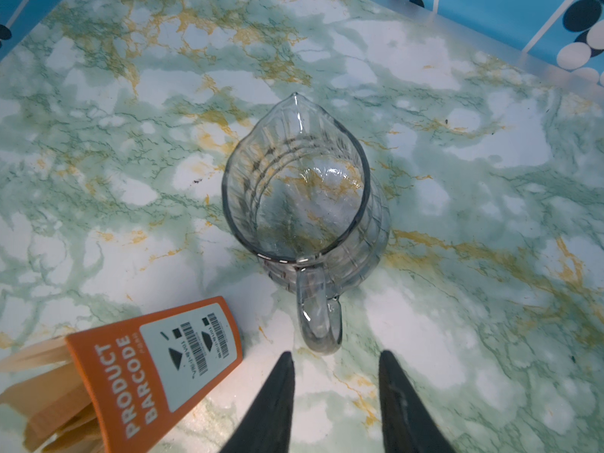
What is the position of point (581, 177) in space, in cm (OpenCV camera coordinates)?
(22.8, -3.7, 17.6)

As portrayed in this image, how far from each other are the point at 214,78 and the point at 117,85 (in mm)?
113

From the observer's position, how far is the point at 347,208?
21.7 centimetres

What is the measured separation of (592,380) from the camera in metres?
0.151

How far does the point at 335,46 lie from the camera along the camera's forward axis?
0.256 metres

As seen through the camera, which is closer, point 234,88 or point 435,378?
point 435,378

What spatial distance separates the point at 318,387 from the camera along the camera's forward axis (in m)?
0.194

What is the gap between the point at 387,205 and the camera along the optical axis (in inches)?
8.22

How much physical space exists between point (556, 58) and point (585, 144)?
0.099 meters

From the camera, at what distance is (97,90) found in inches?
12.31

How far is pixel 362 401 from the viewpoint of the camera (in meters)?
0.184

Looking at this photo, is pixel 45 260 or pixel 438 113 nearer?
pixel 438 113

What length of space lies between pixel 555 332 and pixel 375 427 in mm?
145

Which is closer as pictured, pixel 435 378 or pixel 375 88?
pixel 435 378

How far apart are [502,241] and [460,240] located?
0.032 m

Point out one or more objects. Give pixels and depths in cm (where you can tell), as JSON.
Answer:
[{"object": "orange-tagged packet", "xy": [109, 376], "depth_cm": 11.4}, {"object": "glass jug", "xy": [302, 188]}]

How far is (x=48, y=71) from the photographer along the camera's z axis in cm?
33.5

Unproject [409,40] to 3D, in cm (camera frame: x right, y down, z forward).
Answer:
(10.8, -17.6, 23.8)
